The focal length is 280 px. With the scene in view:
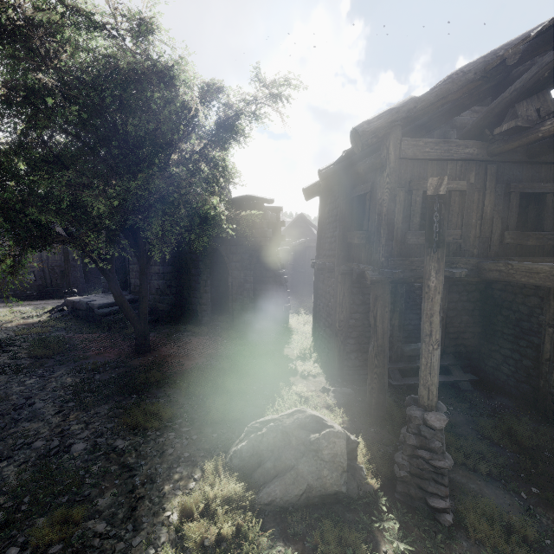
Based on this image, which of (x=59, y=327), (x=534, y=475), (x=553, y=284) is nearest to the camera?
(x=553, y=284)

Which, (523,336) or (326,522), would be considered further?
(523,336)

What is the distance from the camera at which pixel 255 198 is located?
12953mm

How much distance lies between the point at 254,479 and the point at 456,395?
6.45 meters

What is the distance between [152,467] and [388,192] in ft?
23.9

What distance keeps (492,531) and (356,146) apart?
285 inches

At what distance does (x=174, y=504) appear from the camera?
4.31 meters

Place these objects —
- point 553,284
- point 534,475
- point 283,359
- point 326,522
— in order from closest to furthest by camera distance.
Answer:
point 326,522
point 553,284
point 534,475
point 283,359

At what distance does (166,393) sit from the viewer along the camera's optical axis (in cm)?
760

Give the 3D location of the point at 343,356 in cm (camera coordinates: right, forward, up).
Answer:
(210, 878, -251)

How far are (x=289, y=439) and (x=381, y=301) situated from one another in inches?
140

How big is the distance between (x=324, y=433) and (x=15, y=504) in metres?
4.86

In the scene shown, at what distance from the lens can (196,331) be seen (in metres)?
13.4

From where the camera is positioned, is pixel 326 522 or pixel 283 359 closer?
pixel 326 522

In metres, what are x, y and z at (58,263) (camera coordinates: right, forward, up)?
(-19.48, 24.69, 1.20)

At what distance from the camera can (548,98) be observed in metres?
5.17

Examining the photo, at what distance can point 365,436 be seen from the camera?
6.06 meters

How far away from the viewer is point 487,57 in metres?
6.09

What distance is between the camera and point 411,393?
25.5ft

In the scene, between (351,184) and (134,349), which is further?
(134,349)

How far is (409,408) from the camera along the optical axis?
15.5 feet

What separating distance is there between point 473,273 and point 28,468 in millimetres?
9807

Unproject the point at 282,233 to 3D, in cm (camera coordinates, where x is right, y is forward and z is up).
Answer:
(65, 3191, 504)
